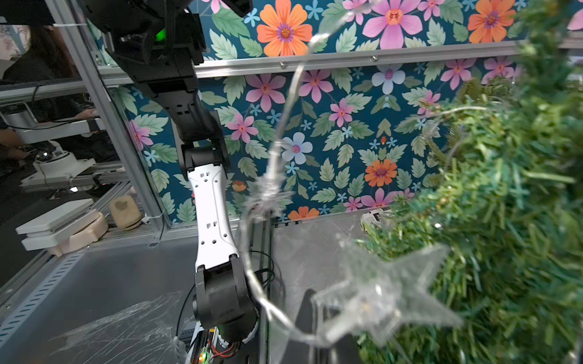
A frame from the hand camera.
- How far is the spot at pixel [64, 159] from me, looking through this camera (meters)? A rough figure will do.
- Approx. 1.03 meters
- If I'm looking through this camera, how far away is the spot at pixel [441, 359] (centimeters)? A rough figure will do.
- Approx. 13 centimeters
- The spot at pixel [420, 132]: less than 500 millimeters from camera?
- No
